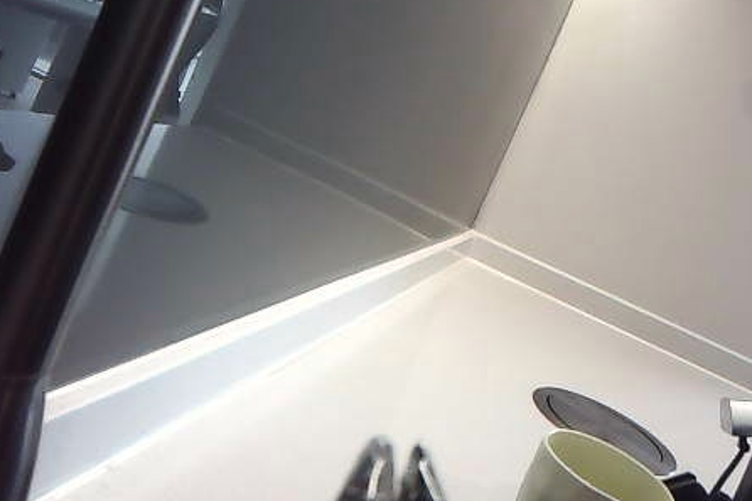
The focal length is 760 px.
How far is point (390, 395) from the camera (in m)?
0.694
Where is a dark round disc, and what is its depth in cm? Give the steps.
Position in the image: (574, 412)
Edges: (534, 392), (674, 462)
Apparent size = sqrt((674 - 534)^2 + (462 - 392)^2) = 157 px
Actual size ≈ 16.5 cm
Depth = focal length * actual size / apparent size = 760 * 16.5 / 157 = 79.9 cm
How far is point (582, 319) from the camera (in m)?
1.318
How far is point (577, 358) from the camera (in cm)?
108.9
